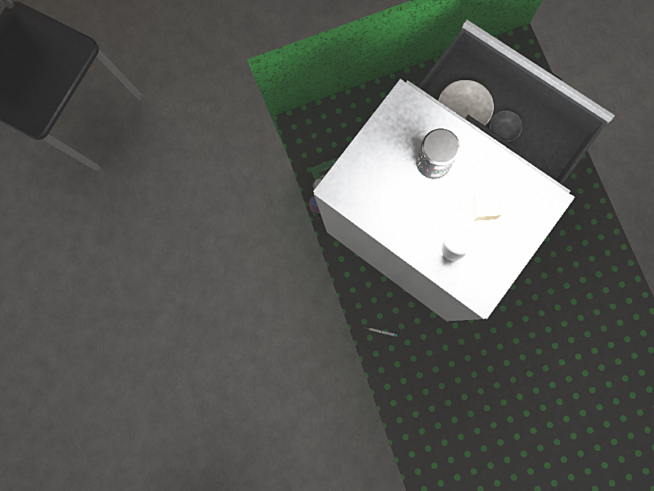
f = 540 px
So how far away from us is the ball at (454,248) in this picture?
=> The estimated depth of the ball at (454,248) from the camera is 107 centimetres.
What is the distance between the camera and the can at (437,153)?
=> The can at (437,153) lies at roughly 104 centimetres from the camera.
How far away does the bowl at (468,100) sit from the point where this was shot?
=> The z-distance from the camera to the bowl at (468,100) is 141 centimetres.
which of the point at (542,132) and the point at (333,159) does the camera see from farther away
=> For the point at (542,132) versus the point at (333,159), the deeper object is the point at (333,159).
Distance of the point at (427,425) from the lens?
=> In camera coordinates, the point at (427,425) has a depth of 154 centimetres.
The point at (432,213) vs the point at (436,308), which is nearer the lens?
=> For the point at (432,213) versus the point at (436,308), closer to the camera is the point at (432,213).
